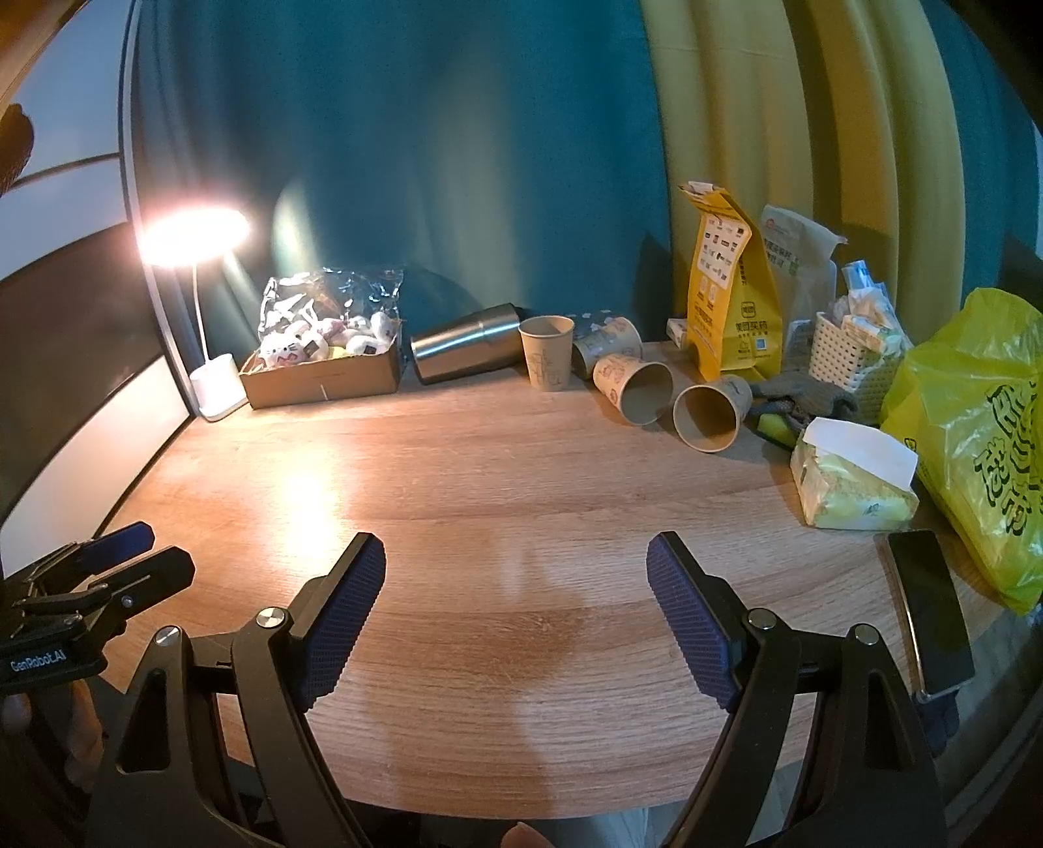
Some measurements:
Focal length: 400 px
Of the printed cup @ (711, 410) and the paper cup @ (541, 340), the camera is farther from the paper cup.
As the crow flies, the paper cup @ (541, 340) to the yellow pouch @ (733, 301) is 23.8 centimeters.
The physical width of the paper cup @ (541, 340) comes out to 5.8 centimeters.
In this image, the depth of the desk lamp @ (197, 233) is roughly 40.9 centimeters.
